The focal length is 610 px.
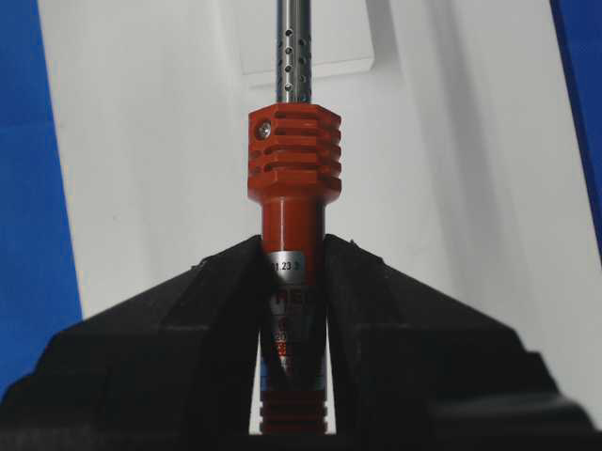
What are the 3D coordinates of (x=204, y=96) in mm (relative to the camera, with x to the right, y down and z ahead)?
(-40, -60, 265)

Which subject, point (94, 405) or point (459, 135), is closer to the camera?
point (94, 405)

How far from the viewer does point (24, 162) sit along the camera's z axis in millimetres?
271

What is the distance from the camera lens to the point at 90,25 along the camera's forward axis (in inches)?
10.56

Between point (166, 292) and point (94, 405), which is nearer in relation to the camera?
point (94, 405)

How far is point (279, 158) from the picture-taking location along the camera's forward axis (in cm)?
14.9

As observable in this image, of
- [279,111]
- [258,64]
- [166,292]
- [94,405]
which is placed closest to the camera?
[94,405]

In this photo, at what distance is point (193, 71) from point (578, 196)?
0.175 meters

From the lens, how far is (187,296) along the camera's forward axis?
0.099m

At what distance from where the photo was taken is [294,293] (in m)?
0.147

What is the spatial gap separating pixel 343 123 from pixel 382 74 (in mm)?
28

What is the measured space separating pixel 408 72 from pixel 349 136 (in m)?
0.039

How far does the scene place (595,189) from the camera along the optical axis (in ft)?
0.892

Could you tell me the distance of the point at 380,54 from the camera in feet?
0.881

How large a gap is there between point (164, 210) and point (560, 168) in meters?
0.172

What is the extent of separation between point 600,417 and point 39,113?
0.275 metres

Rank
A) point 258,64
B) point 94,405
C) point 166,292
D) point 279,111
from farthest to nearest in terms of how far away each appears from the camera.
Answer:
1. point 258,64
2. point 279,111
3. point 166,292
4. point 94,405

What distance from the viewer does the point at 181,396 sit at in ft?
0.228

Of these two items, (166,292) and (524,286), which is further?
(524,286)

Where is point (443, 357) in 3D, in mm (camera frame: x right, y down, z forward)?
(18, 15, 75)

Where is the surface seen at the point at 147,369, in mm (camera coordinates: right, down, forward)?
(-18, 16, 73)

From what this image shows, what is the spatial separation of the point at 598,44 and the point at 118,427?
287 mm

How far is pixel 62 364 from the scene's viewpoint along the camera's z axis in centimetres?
7.5
